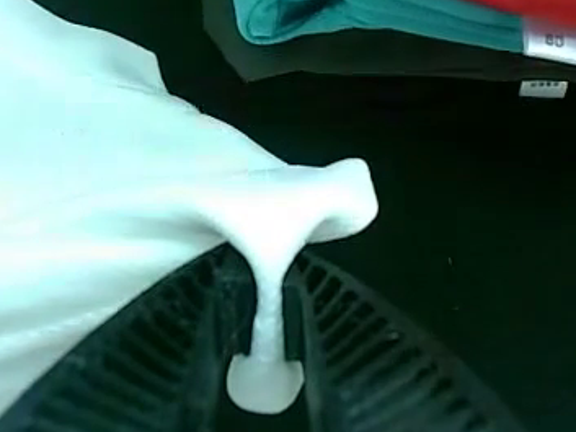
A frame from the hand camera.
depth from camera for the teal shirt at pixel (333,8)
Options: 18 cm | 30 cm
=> 18 cm
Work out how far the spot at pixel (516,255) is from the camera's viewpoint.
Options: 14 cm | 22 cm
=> 22 cm
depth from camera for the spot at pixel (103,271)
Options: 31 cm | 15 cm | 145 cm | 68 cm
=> 15 cm
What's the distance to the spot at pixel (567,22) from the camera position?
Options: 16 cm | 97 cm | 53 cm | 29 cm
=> 16 cm
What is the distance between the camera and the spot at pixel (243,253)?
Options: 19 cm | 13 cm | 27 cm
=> 13 cm
